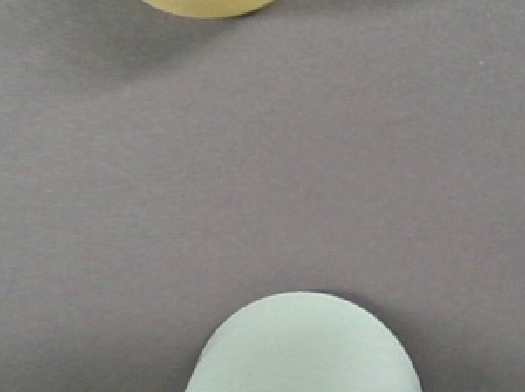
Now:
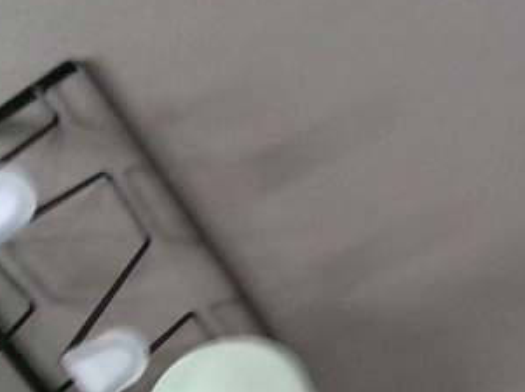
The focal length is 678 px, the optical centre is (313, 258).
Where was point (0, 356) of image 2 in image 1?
out of view
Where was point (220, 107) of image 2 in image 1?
out of view
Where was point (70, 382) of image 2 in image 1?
out of view
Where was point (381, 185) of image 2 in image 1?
out of view
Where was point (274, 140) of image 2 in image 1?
out of view
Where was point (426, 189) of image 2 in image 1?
out of view
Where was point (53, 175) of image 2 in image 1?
out of view
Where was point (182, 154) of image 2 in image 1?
out of view
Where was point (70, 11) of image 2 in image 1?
out of view
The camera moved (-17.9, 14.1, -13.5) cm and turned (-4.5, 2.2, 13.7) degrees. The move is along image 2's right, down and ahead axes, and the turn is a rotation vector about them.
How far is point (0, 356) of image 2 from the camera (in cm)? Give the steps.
Same point in image 1: out of view, so can't triangulate
Estimated depth ≈ 38.4 cm
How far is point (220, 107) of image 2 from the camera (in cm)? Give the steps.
Same point in image 1: out of view, so can't triangulate
Estimated depth ≈ 35.2 cm
